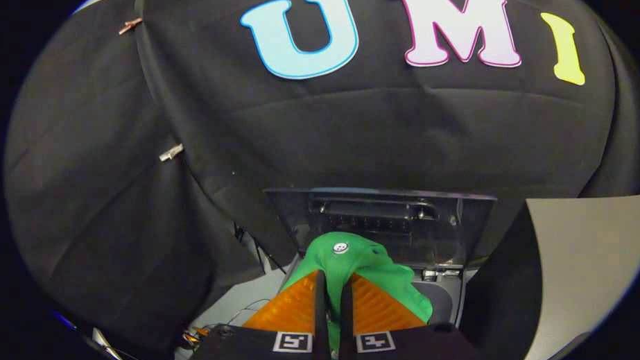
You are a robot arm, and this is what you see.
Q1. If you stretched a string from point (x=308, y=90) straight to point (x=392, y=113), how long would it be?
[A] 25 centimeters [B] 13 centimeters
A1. A

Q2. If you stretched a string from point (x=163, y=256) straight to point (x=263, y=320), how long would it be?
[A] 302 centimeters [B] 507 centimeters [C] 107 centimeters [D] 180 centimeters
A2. C

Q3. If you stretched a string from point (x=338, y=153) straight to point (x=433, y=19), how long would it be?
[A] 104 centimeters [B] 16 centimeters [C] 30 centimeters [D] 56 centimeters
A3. D

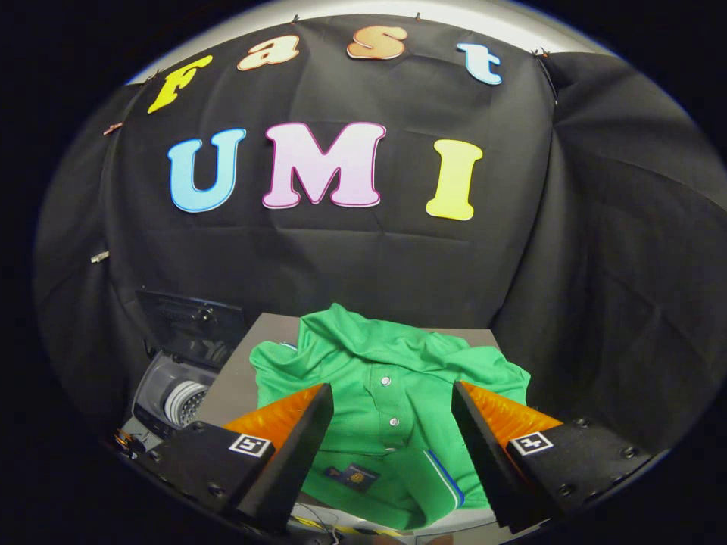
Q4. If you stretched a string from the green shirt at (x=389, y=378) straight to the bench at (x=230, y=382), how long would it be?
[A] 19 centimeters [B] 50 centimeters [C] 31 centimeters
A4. A

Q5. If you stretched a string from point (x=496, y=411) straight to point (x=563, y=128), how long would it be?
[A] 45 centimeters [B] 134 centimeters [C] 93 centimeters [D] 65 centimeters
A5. C

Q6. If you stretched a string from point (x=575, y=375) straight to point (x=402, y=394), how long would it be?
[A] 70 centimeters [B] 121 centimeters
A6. A

